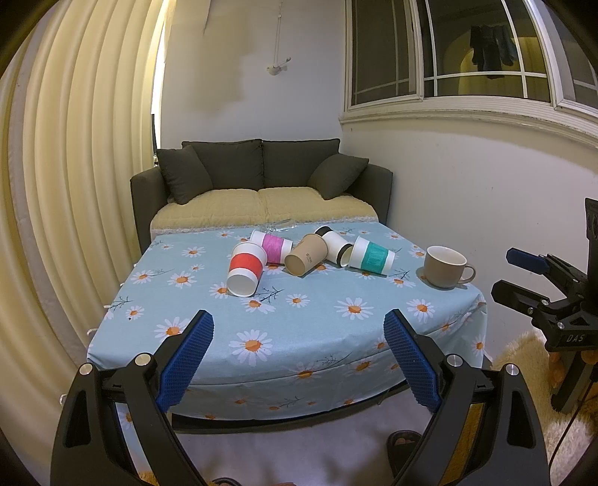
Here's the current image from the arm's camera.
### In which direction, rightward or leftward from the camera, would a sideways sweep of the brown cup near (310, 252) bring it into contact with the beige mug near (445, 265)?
rightward

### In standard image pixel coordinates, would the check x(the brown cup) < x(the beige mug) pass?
yes

